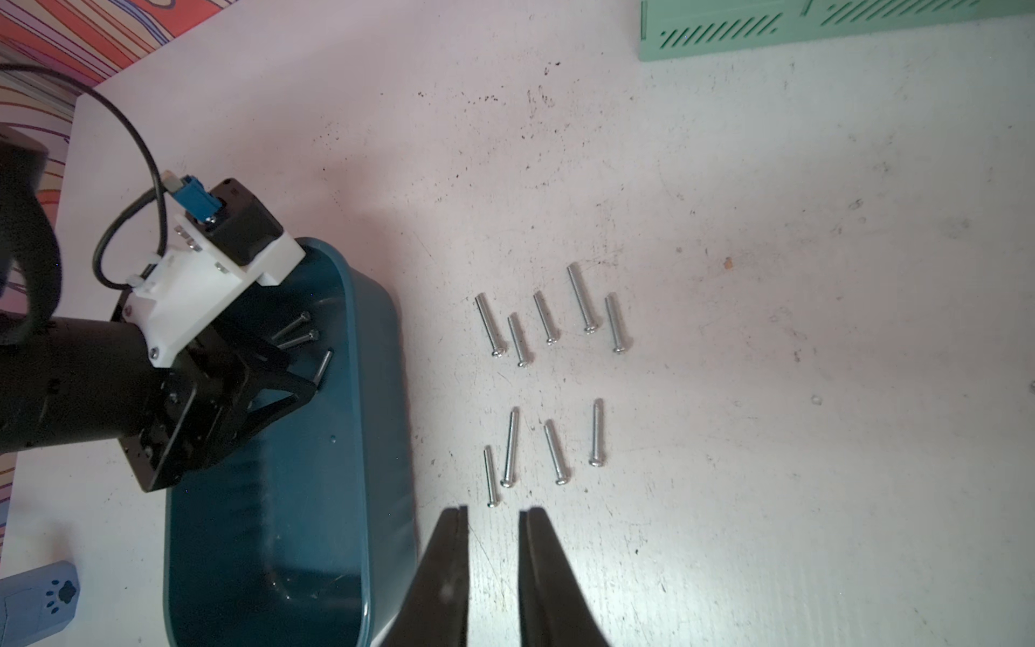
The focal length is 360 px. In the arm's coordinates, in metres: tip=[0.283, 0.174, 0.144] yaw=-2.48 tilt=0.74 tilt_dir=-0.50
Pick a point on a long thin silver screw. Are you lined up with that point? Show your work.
Long thin silver screw: pixel (551, 434)
Where the gripper would land if it went straight down: (582, 459)
Error right in the image ≈ -0.017 m
Error up in the image ≈ 0.014 m
Image right, in the arm's axes = (cos(yaw), sin(yaw)) = (cos(-2.48), sin(-2.48)) = (-0.789, -0.614)
Image up, in the arm's axes = (-sin(yaw), cos(yaw)) = (0.614, -0.789)
Move = error right × image right + error up × image up = -0.017 × (-0.789, -0.614) + 0.014 × (0.614, -0.789) = (0.022, -0.001) m
Target = tip + move = (0.283, 0.174) + (0.022, -0.001) = (0.305, 0.173) m
Length of the move = √(0.022² + (-0.001)²) = 0.022 m
Lined up (within 0.02 m)? 0.022 ≥ 0.02, so no
